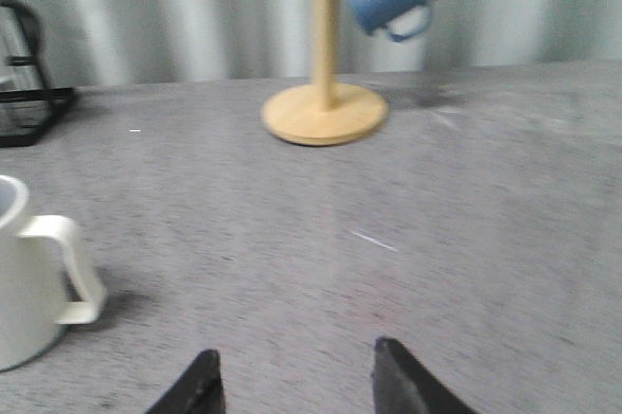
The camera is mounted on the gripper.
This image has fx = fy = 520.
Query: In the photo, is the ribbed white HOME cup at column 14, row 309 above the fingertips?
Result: yes
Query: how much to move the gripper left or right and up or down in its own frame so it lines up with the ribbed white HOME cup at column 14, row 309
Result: left: 6.4 inches and down: 2.8 inches
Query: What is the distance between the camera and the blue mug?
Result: 17.5 inches
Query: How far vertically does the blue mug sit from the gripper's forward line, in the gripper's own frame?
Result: up: 3.6 inches
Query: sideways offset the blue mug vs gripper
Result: right: 2.5 inches
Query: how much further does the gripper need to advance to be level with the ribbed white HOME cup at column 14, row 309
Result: 6.6 inches
